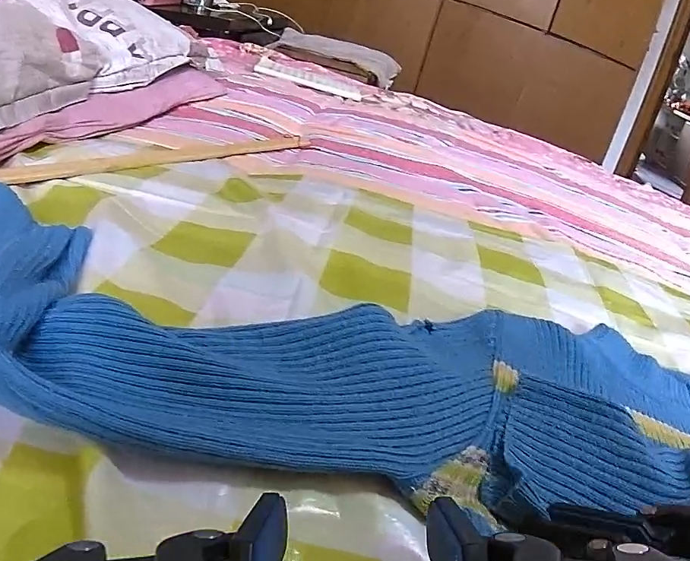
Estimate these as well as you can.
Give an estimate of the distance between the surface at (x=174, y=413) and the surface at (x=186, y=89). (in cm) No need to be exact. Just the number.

62

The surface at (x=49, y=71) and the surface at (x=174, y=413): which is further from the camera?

surface at (x=49, y=71)

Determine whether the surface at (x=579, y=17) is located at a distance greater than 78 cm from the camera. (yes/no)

yes

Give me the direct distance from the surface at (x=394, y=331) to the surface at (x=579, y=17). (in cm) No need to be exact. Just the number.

216

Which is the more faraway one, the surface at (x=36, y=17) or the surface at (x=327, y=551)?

surface at (x=36, y=17)

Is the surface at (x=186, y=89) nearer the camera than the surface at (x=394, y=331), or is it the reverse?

surface at (x=394, y=331)

